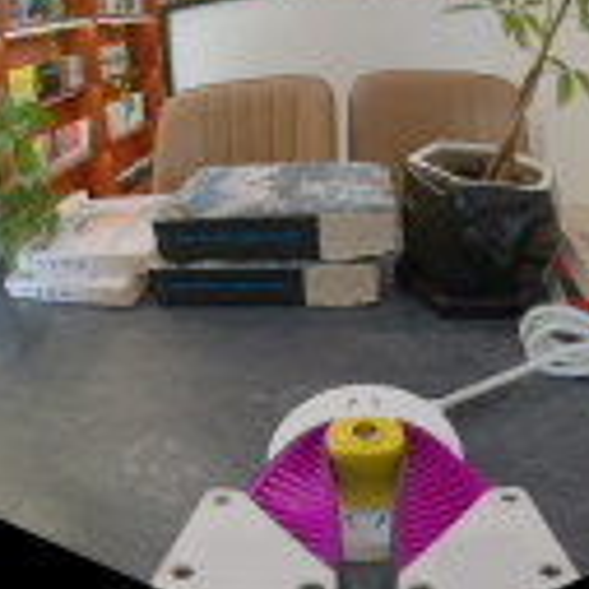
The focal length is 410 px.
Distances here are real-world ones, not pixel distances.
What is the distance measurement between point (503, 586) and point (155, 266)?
0.342 m

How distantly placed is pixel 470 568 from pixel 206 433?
0.209 m

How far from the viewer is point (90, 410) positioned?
10.62 inches

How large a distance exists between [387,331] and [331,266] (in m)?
0.068

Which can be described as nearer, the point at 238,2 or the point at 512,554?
the point at 512,554

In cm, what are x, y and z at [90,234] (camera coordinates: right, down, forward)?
(-23.4, -6.3, 41.4)

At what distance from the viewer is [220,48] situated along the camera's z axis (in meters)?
1.203

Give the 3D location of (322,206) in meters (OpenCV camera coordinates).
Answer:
(0.021, -0.068, 0.310)

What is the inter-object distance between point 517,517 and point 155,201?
18.80 inches

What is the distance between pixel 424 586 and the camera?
0.063m

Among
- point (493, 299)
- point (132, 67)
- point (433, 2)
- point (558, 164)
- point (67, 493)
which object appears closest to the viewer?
point (67, 493)

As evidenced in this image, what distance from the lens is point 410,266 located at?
13.15 inches

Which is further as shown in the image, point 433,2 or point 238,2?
point 238,2

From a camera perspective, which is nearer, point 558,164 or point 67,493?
point 67,493

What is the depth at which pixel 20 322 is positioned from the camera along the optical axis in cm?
37.2

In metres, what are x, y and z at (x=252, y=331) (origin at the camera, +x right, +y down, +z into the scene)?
(-0.034, 0.030, 0.329)

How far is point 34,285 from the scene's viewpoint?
398 millimetres

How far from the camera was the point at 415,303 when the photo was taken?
336mm

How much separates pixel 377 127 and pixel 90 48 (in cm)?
217.4

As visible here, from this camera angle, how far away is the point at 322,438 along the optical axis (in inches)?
5.07

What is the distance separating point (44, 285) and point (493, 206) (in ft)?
1.477

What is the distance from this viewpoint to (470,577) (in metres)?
0.063

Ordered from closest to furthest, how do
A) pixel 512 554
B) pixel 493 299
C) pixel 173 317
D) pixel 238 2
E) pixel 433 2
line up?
pixel 512 554, pixel 493 299, pixel 173 317, pixel 433 2, pixel 238 2
